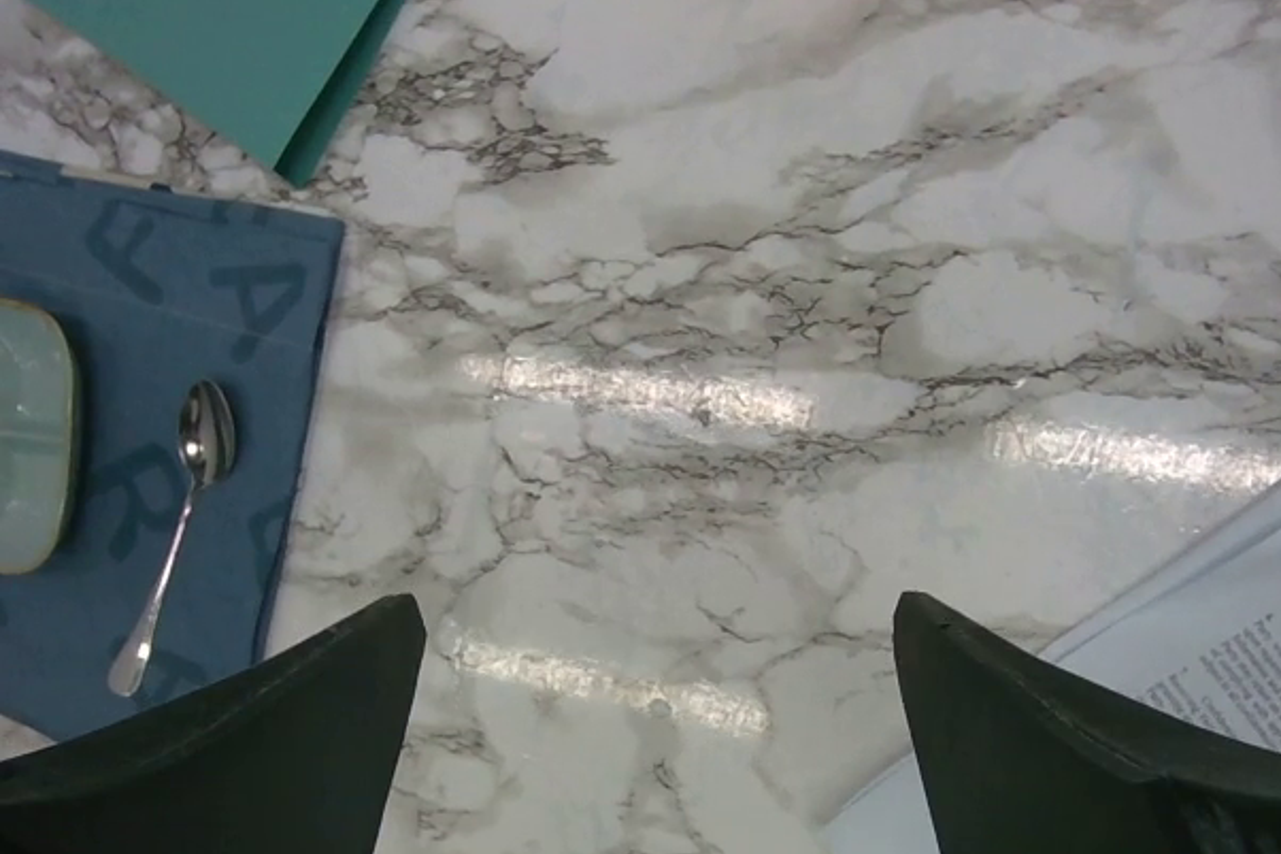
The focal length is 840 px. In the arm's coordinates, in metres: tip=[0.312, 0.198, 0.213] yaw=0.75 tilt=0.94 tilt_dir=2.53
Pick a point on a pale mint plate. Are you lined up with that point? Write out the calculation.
Pale mint plate: pixel (35, 354)
Where the gripper would land if lowered vertically: (805, 567)
Offset right in the image ≈ -0.389 m
Offset up in the image ≈ 0.109 m
Image right, in the arm's axes = (cos(yaw), sin(yaw)) = (cos(0.75), sin(0.75)) = (0.732, 0.682)
Image up, in the arm's axes = (-sin(yaw), cos(yaw)) = (-0.682, 0.732)
Move = offset right × image right + offset up × image up = -0.389 × (0.732, 0.682) + 0.109 × (-0.682, 0.732) = (-0.359, -0.186) m
Goal = tip + move = (0.312, 0.198) + (-0.359, -0.186) = (-0.047, 0.012) m
Length of the move = √((-0.359)² + (-0.186)²) = 0.404 m
Lined up (within 0.02 m)? 0.404 ≥ 0.02, so no
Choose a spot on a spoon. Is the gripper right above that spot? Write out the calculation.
Spoon: pixel (205, 414)
Where the gripper would land if lowered vertically: (805, 567)
Offset right in the image ≈ -0.281 m
Offset up in the image ≈ 0.072 m
Image right, in the arm's axes = (cos(yaw), sin(yaw)) = (cos(0.75), sin(0.75)) = (0.732, 0.682)
Image up, in the arm's axes = (-sin(yaw), cos(yaw)) = (-0.682, 0.732)
Move = offset right × image right + offset up × image up = -0.281 × (0.732, 0.682) + 0.072 × (-0.682, 0.732) = (-0.255, -0.139) m
Goal = tip + move = (0.312, 0.198) + (-0.255, -0.139) = (0.057, 0.059) m
Length of the move = √((-0.255)² + (-0.139)²) = 0.290 m
Lined up (within 0.02 m)? 0.290 ≥ 0.02, so no
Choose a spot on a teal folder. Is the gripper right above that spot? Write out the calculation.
Teal folder: pixel (267, 62)
Where the gripper would land if lowered vertically: (805, 567)
Offset right in the image ≈ -0.240 m
Offset up in the image ≈ 0.232 m
Image right, in the arm's axes = (cos(yaw), sin(yaw)) = (cos(0.75), sin(0.75)) = (0.732, 0.682)
Image up, in the arm's axes = (-sin(yaw), cos(yaw)) = (-0.682, 0.732)
Move = offset right × image right + offset up × image up = -0.240 × (0.732, 0.682) + 0.232 × (-0.682, 0.732) = (-0.334, 0.006) m
Goal = tip + move = (0.312, 0.198) + (-0.334, 0.006) = (-0.022, 0.204) m
Length of the move = √((-0.334)² + 0.006²) = 0.334 m
Lined up (within 0.02 m)? 0.334 ≥ 0.02, so no
